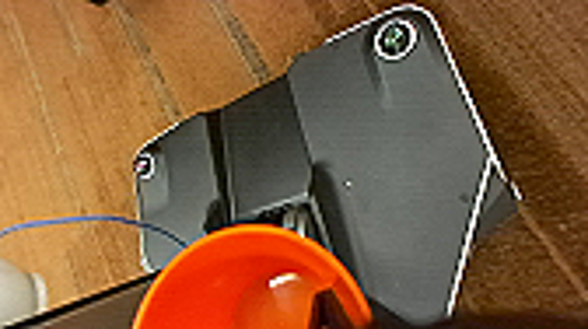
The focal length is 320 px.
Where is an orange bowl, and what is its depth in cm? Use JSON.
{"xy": [243, 281], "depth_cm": 17.1}
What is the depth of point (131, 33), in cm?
108.7
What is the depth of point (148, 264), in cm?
60.6
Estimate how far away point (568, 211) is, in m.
0.576
